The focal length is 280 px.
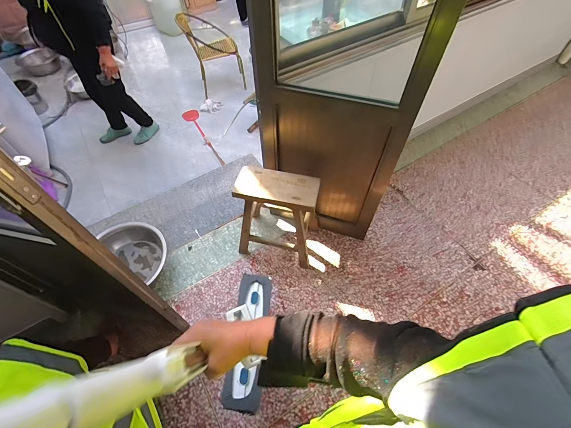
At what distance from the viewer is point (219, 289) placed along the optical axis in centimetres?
139.5

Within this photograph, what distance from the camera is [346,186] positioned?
138.8 cm

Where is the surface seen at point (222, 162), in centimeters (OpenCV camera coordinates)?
(-46.9, -38.5, 211.2)

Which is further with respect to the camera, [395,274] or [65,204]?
[65,204]

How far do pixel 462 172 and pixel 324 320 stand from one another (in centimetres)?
184.7

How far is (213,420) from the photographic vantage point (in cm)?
108.5

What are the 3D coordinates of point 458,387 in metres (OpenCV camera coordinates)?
(0.122, 0.123, 0.202)

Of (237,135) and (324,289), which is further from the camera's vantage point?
(237,135)

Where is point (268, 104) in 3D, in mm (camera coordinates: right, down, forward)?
(-64, -408, 1059)

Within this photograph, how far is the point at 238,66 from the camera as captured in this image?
2627 mm

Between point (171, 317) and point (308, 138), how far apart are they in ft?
3.006

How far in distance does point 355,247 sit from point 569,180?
1395 millimetres

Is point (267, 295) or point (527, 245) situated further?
point (527, 245)

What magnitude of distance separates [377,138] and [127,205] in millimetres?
1645

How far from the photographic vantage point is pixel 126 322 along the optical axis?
4.155 feet

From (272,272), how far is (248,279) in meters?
0.363

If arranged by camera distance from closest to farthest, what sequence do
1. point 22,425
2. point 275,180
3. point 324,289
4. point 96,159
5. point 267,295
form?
point 22,425
point 267,295
point 275,180
point 324,289
point 96,159

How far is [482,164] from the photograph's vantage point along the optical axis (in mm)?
1860

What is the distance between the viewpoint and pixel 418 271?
144.9 cm

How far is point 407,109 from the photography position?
90.7 cm

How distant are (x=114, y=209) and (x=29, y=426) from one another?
6.675 feet

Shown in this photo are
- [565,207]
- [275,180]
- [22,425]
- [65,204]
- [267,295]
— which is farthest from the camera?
[65,204]

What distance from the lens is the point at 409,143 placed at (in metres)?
1.961
